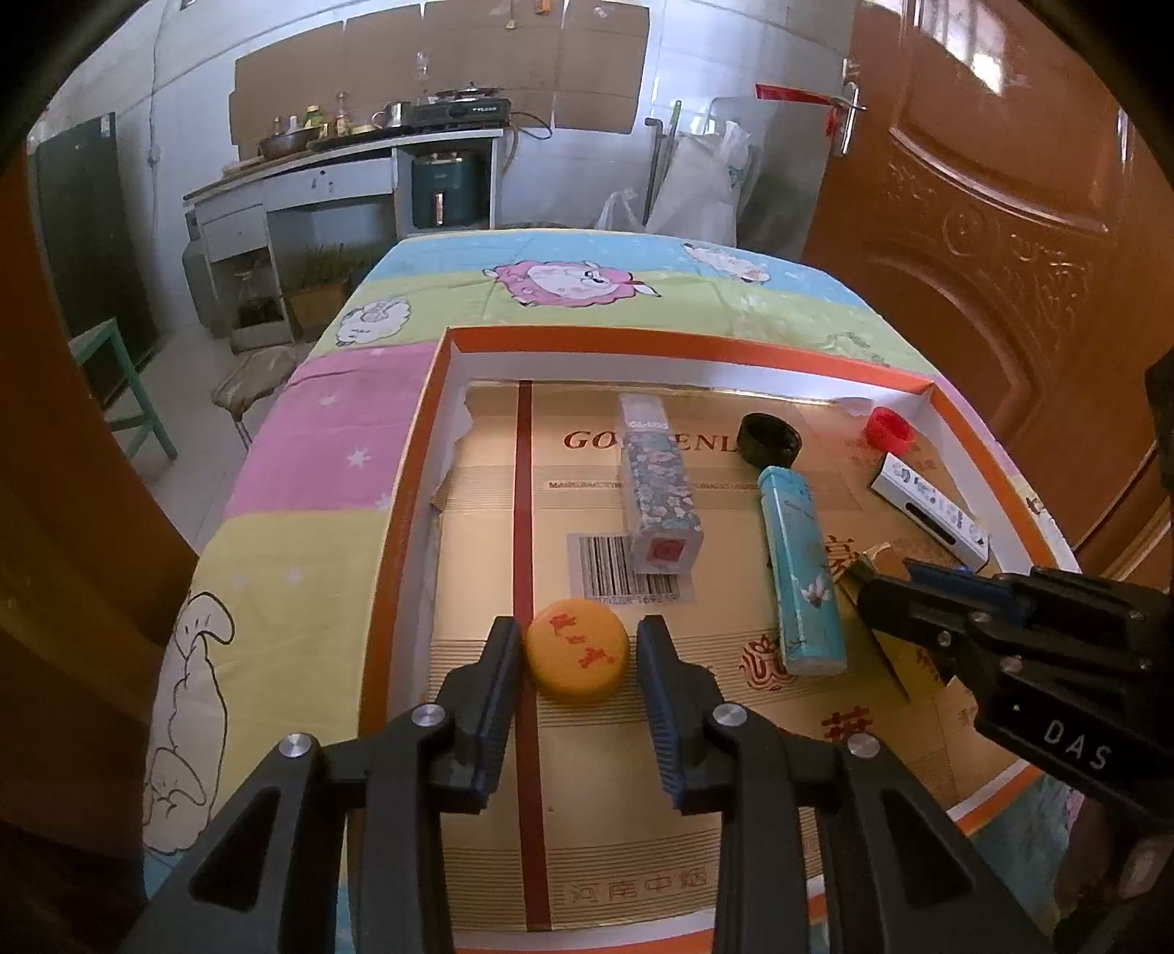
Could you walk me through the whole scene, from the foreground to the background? Black gripper jaws are positioned on either side of a round orange piece with red markings, over a shallow orange-rimmed box holding several small items. The box sits on a table with a colourful sheep-patterned cloth. Behind it are a kitchen counter with a cooker and bottles, and a carved brown wooden door.
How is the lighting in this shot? Daylight, with dark corners
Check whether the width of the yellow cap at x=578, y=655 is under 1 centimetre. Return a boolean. False
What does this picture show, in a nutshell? It shows a gripper reaching over a shallow box of small objects on a cloth-covered table in a home kitchen area.
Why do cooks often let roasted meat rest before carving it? Resting helps the meat hold on to more of its juices when it is cut.
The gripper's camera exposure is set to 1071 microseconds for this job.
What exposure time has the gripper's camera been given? The exposure time is set to 1071 microseconds.
